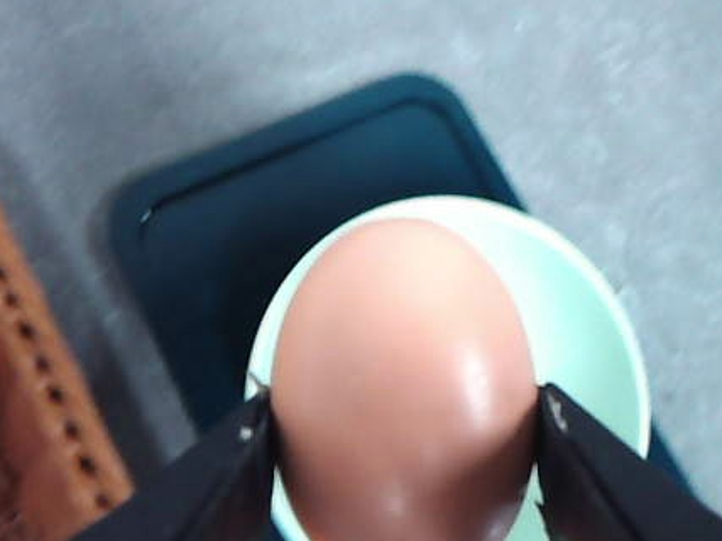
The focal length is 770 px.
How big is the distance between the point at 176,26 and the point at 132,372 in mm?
154

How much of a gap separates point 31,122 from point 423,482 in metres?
0.274

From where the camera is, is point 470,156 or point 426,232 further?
point 470,156

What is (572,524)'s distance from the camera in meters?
0.103

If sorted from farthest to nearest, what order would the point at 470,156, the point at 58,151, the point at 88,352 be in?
the point at 470,156, the point at 58,151, the point at 88,352

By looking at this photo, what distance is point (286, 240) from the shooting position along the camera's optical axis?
0.322m

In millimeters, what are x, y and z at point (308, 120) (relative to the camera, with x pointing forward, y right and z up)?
(334, -23, 65)

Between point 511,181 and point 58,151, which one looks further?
point 511,181

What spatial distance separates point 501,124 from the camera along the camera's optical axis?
0.357 m

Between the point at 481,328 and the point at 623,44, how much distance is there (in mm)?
320

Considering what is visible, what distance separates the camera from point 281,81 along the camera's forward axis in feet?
1.132

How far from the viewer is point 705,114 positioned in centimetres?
37.7

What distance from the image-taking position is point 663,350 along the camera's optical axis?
33.9cm

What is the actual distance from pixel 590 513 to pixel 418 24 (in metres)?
0.308

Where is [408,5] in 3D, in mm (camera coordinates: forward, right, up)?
(367, 23, 129)

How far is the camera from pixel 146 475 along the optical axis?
0.292 m

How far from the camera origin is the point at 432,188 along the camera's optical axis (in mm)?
339

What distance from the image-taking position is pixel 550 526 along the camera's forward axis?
0.115m

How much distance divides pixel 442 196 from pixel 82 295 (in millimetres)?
152

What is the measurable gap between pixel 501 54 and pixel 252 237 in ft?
0.503

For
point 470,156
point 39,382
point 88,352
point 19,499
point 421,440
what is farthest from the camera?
point 470,156

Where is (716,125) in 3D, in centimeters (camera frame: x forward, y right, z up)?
(37.6, 18.0, 7.3)

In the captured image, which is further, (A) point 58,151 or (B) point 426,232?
(A) point 58,151
